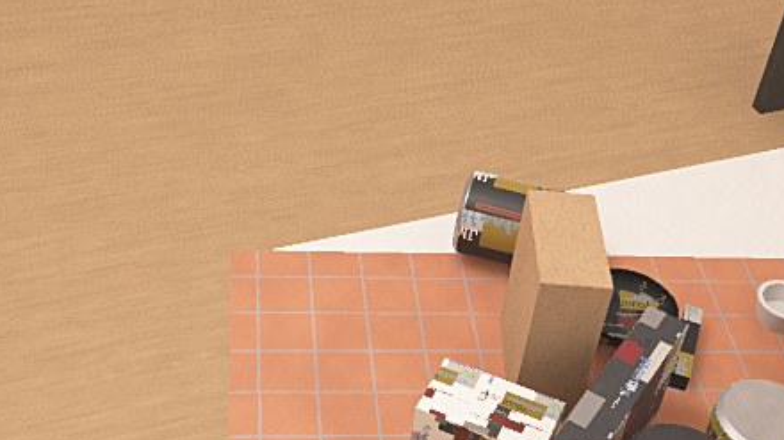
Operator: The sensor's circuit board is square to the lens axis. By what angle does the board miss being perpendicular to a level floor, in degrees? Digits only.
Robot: 38
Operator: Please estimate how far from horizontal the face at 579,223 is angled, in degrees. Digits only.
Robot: 0
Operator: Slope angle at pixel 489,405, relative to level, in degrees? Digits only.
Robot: 0
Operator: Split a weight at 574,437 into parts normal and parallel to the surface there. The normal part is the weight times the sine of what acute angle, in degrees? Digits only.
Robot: 90
